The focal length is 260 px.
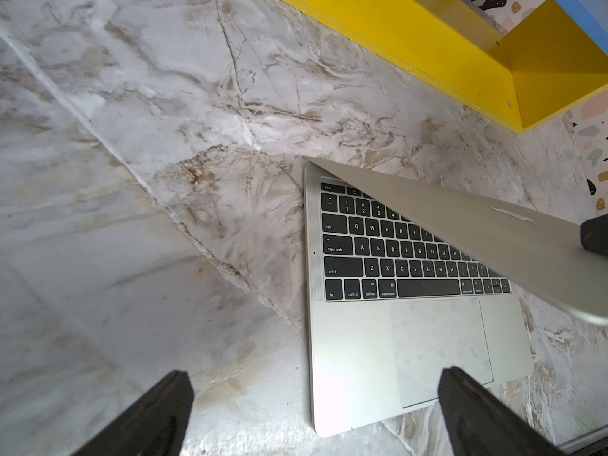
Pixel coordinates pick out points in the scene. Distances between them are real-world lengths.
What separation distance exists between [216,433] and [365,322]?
134 millimetres

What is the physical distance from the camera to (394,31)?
33.0 centimetres

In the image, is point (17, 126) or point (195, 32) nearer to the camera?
point (17, 126)

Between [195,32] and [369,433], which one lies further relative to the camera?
[195,32]

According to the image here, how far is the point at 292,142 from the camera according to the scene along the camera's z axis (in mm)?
239

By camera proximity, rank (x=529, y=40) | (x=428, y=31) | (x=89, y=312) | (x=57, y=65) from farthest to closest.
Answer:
1. (x=529, y=40)
2. (x=428, y=31)
3. (x=57, y=65)
4. (x=89, y=312)

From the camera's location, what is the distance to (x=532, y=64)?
0.421 meters

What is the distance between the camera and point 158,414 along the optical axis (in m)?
0.074

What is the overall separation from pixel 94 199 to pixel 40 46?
10.0 cm

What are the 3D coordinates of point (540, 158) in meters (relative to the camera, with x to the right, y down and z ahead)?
(0.438, -0.120, 0.456)

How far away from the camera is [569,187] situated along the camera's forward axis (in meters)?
0.483

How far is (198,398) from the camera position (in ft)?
0.537

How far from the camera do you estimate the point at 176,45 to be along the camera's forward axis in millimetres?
217

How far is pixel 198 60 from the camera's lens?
0.221m

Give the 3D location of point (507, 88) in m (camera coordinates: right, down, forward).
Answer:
(0.352, -0.224, 0.431)

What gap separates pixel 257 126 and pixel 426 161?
0.213m

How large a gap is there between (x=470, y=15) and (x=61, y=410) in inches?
26.02

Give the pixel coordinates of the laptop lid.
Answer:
(509, 244)
